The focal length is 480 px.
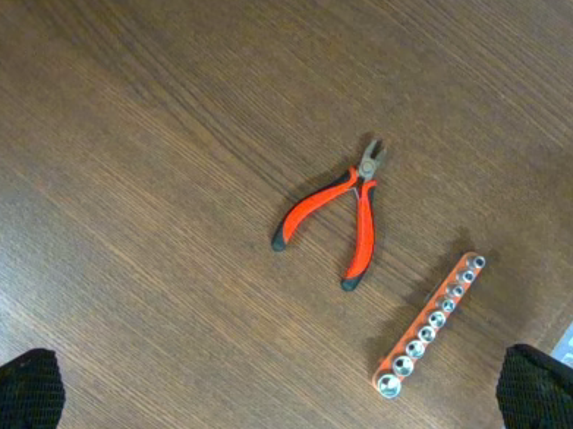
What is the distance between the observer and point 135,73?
1.173 ft

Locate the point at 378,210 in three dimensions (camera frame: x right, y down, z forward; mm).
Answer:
(69, -3, 356)

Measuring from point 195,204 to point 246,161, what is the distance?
49 millimetres

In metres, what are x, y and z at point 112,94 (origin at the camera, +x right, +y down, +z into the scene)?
(-0.131, -0.090, 0.355)

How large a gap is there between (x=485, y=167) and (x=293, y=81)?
0.161 meters

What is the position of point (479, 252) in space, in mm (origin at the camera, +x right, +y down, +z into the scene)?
(145, 28, 357)

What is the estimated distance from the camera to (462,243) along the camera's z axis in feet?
1.170

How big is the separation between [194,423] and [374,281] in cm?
16.3

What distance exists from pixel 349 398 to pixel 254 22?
291 mm

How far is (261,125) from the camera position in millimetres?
358

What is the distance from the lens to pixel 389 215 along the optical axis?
1.167 ft

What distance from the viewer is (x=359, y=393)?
1.125 ft

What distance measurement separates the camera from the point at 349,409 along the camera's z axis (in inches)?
13.45

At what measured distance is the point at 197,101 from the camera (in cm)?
35.8

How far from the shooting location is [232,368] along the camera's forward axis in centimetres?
34.1

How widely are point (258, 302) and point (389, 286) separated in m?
0.096

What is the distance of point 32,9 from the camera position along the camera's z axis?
14.14 inches

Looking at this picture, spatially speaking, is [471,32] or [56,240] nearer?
[56,240]

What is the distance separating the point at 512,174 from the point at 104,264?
31.2 cm

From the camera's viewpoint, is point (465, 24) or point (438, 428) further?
point (465, 24)
